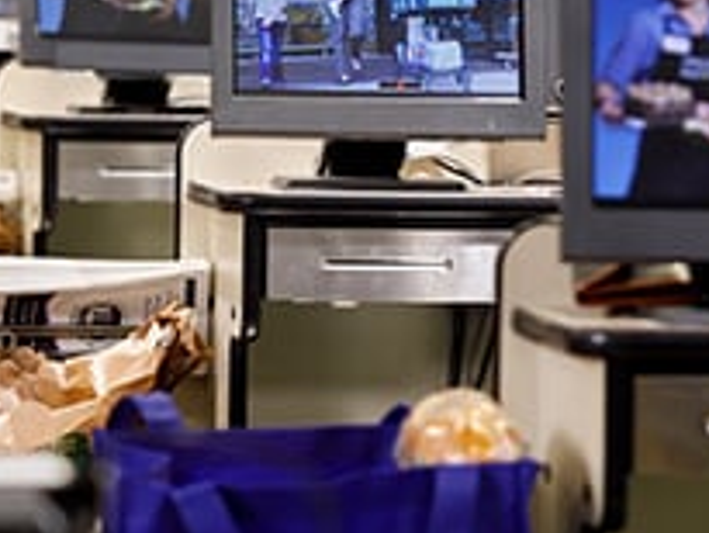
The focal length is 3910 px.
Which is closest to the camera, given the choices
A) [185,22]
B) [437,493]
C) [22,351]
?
[437,493]

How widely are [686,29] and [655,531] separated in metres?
0.85

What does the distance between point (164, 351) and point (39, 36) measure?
2381 millimetres

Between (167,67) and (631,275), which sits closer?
(631,275)

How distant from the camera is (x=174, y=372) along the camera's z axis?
19.5ft

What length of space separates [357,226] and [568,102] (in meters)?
1.55

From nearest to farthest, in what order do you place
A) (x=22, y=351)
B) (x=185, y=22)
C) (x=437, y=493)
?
1. (x=437, y=493)
2. (x=22, y=351)
3. (x=185, y=22)

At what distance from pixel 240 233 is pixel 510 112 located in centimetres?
48

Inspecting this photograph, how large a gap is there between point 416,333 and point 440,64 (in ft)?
2.53

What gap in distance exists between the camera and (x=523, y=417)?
15.7 feet

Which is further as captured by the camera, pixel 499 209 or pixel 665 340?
pixel 499 209

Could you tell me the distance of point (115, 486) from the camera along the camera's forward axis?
4.33 metres

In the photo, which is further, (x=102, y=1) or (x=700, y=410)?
(x=102, y=1)

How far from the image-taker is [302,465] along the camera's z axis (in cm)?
471

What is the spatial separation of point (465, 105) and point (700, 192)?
1650mm

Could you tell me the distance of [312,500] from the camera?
14.2 feet

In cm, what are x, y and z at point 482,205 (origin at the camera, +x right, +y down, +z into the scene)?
(20, -9, 606)

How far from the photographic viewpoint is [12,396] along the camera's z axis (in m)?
5.75

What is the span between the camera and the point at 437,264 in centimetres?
608

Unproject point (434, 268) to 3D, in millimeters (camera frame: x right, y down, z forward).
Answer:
(123, 3, 6078)

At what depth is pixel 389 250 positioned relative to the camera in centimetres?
608

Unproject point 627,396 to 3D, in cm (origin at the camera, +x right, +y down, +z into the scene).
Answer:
(31, 15, 440)

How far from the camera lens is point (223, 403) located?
6.06 m
